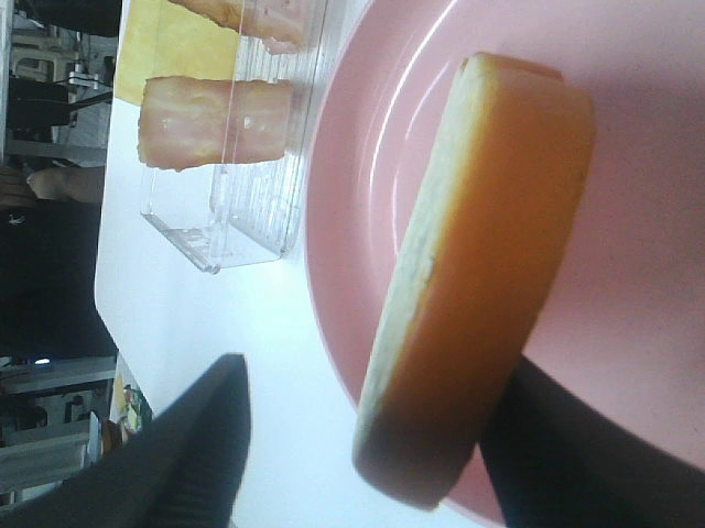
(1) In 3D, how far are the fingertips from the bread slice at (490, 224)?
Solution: 5.2 centimeters
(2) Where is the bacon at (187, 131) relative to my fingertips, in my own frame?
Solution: 7.8 centimeters left / 2.7 centimeters up / 17.4 centimeters forward
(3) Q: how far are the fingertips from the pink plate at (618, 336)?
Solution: 9.5 centimeters
